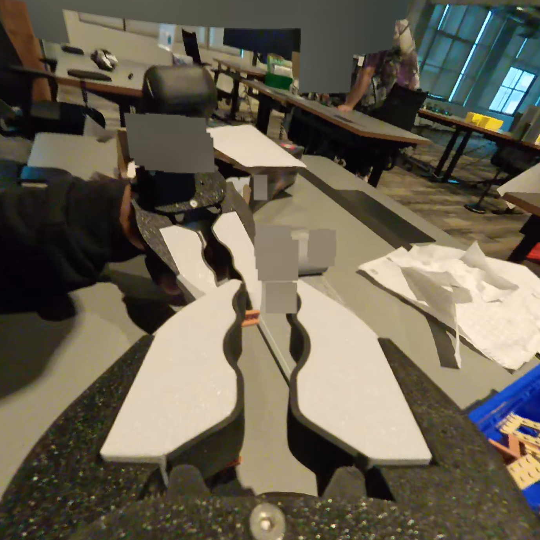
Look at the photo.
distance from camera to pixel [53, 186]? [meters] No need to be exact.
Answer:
0.29m.
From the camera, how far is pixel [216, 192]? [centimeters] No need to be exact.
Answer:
28cm.
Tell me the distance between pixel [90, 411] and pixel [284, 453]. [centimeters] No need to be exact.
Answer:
20cm.
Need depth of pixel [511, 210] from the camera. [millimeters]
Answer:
4200mm.
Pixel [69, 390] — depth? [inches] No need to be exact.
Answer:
9in.
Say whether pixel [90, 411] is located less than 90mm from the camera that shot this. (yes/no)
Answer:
Yes.
